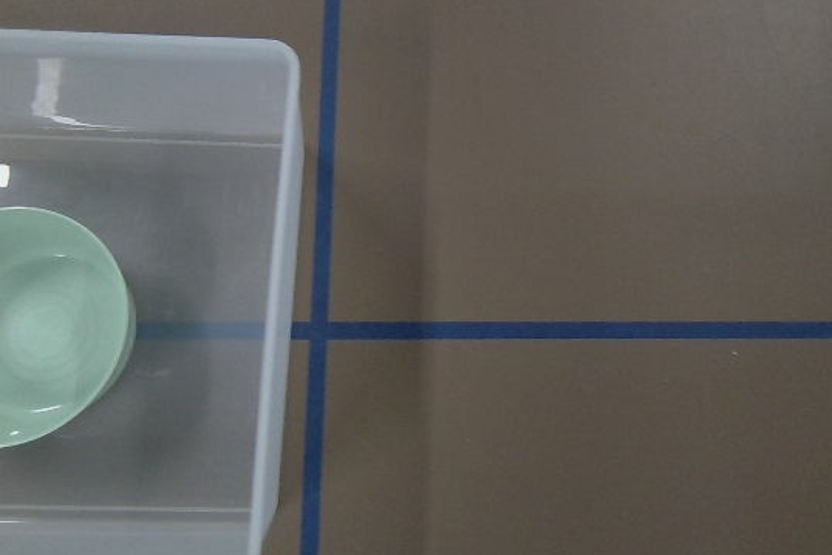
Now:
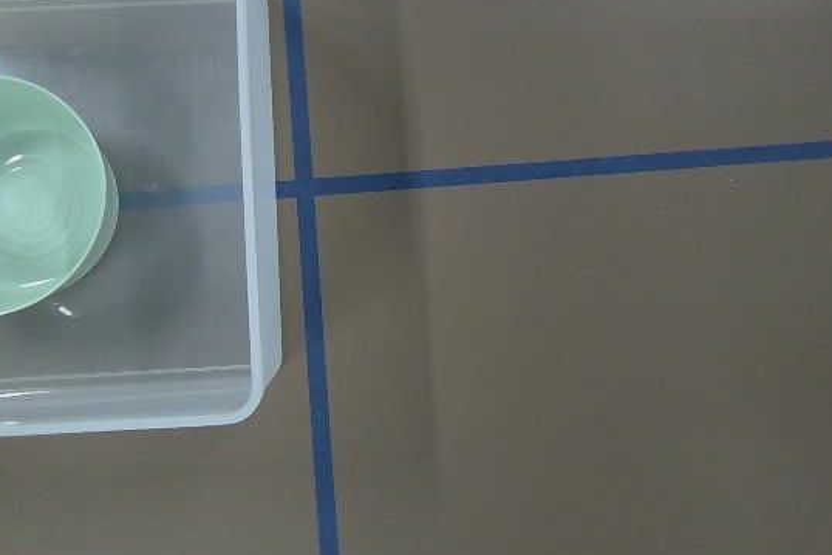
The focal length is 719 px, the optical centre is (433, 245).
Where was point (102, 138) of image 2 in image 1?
[127, 268]
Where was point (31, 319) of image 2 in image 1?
[32, 446]
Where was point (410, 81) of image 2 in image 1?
[430, 234]
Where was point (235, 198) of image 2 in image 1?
[250, 337]
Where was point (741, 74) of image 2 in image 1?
[749, 252]
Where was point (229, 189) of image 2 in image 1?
[245, 327]
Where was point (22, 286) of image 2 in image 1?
[27, 412]
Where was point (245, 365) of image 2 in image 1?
[241, 510]
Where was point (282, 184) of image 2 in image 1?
[297, 325]
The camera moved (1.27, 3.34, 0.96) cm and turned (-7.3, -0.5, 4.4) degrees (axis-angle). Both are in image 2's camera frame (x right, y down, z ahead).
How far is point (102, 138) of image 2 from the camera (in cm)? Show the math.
Match in image 1: (127, 268)
Lens distortion: small
With the camera's turn undone = (127, 268) rotated by (7.3, 0.5, -4.4) degrees = (133, 200)
Disparity in y = 200 - 138 = 62 px
Pixels from centre = 200 - 245 = -45 px
Depth = (focal length * move down - pixels from centre * move ahead) / disparity = (719 * 3.34 - (-45) * 0.96) / 62 = (2401.46 - (-43.2)) / 62 = 2444.66 / 62 = 39.4 cm
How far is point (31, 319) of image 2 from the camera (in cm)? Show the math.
Match in image 1: (32, 446)
Lens distortion: small
With the camera's turn undone = (32, 446) rotated by (7.3, 0.5, -4.4) degrees = (64, 378)
Disparity in y = 378 - 319 = 59 px
Pixels from centre = 378 - 245 = 133 px
Depth = (focal length * move down - pixels from centre * move ahead) / disparity = (719 * 3.34 - 133 * 0.96) / 59 = (2401.46 - 127.68) / 59 = 2273.78 / 59 = 38.5 cm
